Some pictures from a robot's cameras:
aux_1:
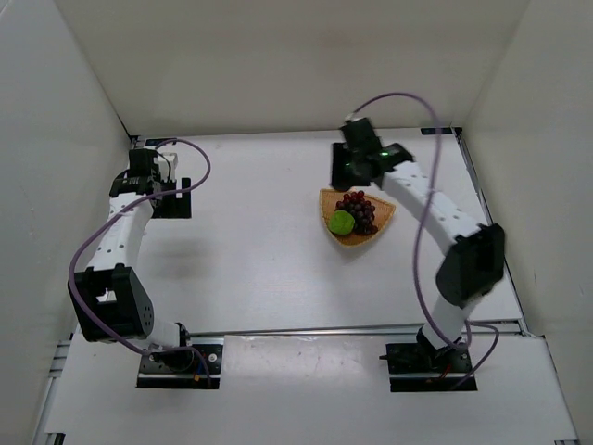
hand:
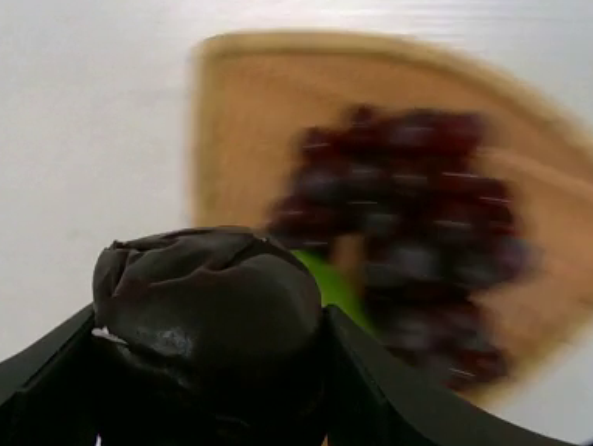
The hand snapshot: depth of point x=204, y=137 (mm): 291
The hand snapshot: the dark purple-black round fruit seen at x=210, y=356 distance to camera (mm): 110
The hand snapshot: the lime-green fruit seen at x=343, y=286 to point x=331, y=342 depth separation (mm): 137
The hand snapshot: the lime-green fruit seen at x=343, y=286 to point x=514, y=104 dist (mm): 112
